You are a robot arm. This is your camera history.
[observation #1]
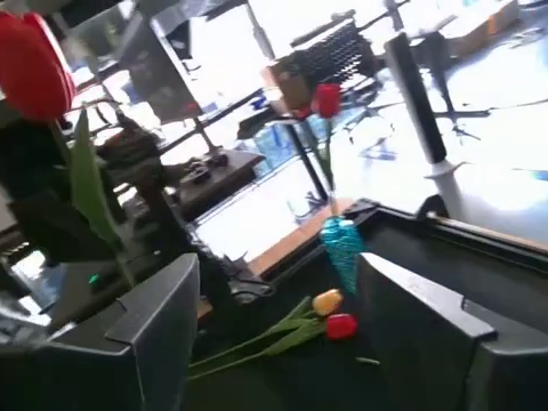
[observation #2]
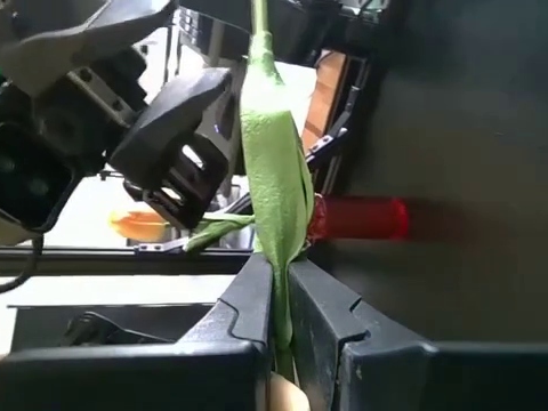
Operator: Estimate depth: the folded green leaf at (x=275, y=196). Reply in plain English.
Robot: 0.11 m or so.
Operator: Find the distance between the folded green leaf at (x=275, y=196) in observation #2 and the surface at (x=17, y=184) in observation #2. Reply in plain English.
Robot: approx 0.14 m
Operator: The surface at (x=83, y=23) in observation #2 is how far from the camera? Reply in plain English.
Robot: I'd estimate 0.14 m.
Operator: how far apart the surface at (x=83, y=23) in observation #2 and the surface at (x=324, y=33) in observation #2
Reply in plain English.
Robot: My estimate is 0.38 m.
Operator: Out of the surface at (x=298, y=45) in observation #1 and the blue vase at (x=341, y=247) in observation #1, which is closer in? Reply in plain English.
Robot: The blue vase at (x=341, y=247) in observation #1 is in front.
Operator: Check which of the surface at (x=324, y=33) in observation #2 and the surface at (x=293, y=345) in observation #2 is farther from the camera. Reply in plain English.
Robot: The surface at (x=324, y=33) in observation #2, by depth.
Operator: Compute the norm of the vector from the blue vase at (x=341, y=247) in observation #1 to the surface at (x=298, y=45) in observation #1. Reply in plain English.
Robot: Somewhere around 1.94 m.
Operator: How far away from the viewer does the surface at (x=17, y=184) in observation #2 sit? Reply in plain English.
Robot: Its depth is about 0.17 m.
